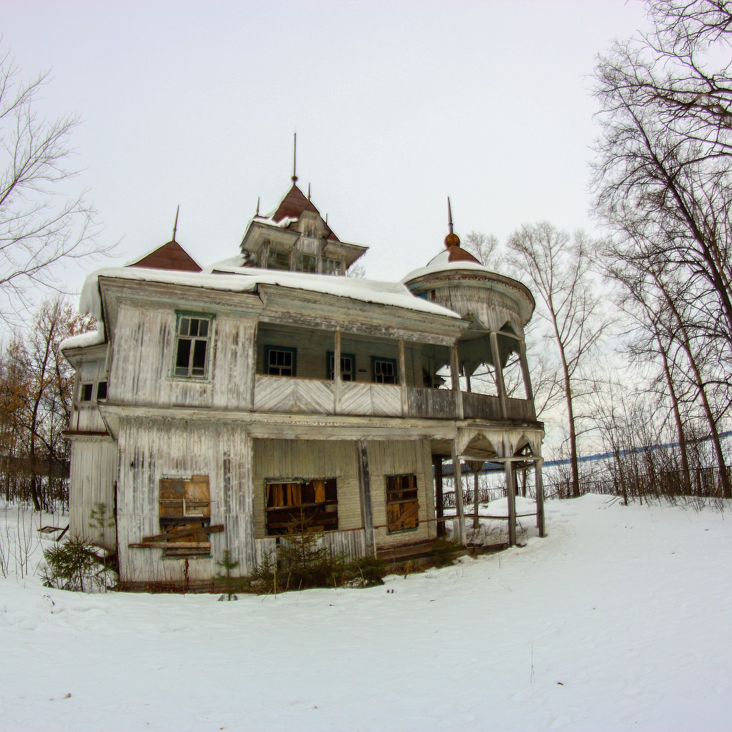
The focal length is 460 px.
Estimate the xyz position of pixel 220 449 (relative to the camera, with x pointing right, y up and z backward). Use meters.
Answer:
(-3.51, -2.01, -11.20)

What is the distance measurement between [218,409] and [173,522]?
272 cm

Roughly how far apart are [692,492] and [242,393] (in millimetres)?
17659

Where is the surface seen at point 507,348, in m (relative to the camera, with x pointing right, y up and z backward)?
(5.76, 0.73, -18.92)

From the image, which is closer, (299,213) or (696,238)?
(696,238)

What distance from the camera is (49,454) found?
94.4 ft

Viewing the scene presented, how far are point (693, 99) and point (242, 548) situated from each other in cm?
1401

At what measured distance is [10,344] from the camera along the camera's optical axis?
28703 millimetres

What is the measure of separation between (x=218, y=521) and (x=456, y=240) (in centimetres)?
1407

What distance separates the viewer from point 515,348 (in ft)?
63.3

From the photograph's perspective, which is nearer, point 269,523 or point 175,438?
point 175,438

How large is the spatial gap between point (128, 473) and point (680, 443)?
21128 mm

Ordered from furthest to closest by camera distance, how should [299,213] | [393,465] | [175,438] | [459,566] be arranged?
[299,213] > [393,465] > [459,566] > [175,438]

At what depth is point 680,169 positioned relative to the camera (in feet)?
35.1

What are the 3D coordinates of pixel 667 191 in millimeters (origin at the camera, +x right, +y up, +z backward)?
(8022, 4648, -12344)

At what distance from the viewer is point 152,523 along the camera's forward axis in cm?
1034

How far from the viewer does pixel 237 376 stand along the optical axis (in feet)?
38.4

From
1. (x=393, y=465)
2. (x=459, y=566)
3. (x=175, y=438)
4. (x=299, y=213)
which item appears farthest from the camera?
(x=299, y=213)

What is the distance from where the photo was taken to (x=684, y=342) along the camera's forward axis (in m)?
14.1

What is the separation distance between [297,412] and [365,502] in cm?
320

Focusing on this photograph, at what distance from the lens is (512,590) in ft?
33.5

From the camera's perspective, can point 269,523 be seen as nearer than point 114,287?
No

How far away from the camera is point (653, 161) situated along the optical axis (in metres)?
12.0
